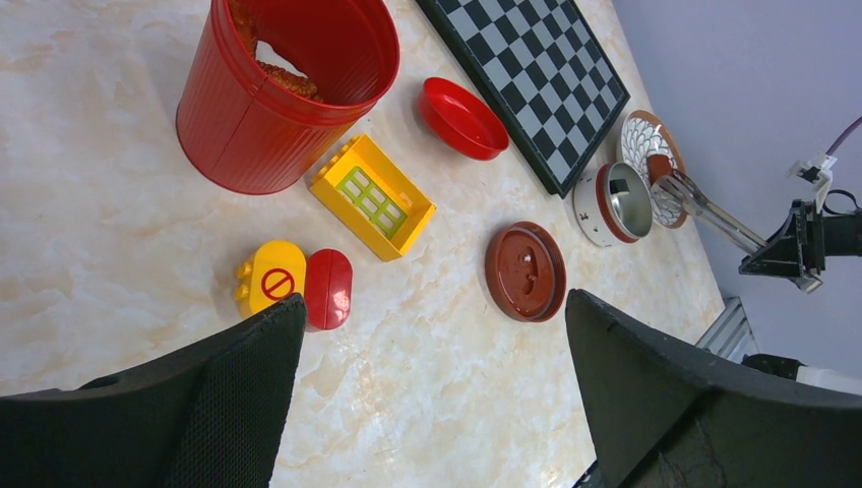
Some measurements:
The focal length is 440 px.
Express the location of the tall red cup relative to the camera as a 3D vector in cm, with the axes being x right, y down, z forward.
(-10.9, -6.6, 26.0)
